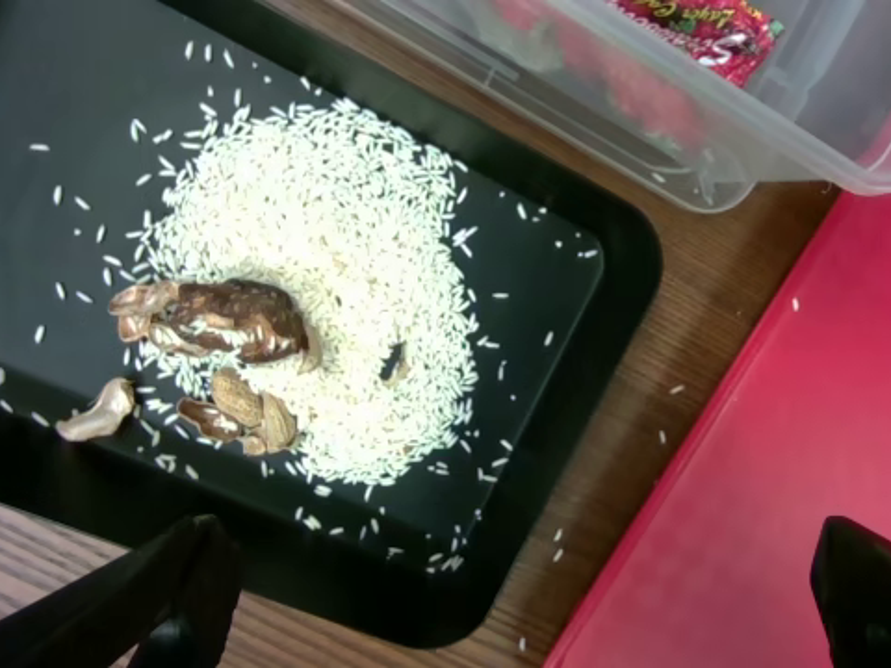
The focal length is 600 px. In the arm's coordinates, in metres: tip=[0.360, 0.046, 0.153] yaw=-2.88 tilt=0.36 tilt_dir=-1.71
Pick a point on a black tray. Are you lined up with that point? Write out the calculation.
Black tray: pixel (572, 353)
Going straight down, the gripper lands at: (467, 368)
Error right in the picture ~ 0.045 m
Error up in the picture ~ 0.007 m
Picture right, in the arm's axes = (cos(yaw), sin(yaw)) = (cos(-2.88), sin(-2.88)) = (-0.966, -0.259)
Picture up, in the arm's axes = (-sin(yaw), cos(yaw)) = (0.259, -0.966)
Move = error right * picture right + error up * picture up = 0.045 * (-0.966, -0.259) + 0.007 * (0.259, -0.966) = (-0.042, -0.018) m
New position = tip + move = (0.360, 0.046) + (-0.042, -0.018) = (0.318, 0.028) m
Distance to move = sqrt((-0.042)**2 + (-0.018)**2) = 0.046 m
Lined up (within 0.02 m)? 0.046 >= 0.02, so no
